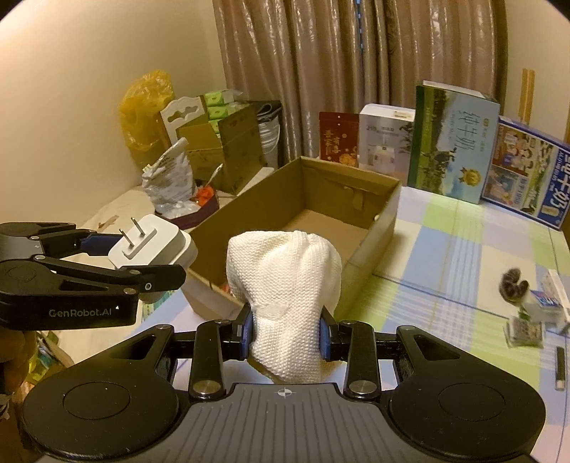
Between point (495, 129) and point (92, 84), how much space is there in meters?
1.788

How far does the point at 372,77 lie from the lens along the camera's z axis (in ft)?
3.957

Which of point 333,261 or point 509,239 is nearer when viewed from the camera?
point 333,261

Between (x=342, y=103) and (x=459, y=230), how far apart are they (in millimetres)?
1257

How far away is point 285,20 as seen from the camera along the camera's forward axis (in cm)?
118.6

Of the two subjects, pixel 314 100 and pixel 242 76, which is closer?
pixel 314 100

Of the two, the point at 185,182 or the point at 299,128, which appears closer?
the point at 185,182

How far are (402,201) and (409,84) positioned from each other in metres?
1.045

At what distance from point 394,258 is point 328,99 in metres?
1.409

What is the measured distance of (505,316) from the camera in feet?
1.075

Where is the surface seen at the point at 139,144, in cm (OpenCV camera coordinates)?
(-85.3, -60.5, 132.9)

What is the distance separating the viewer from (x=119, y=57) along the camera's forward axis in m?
1.062

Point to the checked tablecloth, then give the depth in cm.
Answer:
[445,249], 46.2 cm

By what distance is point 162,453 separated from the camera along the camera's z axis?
0.113ft

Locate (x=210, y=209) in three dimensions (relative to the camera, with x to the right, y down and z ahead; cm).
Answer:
(-32.2, -16.5, 113.2)

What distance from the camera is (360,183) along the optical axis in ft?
1.543

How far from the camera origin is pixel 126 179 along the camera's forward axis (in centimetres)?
146.5

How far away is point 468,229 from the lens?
49.4cm
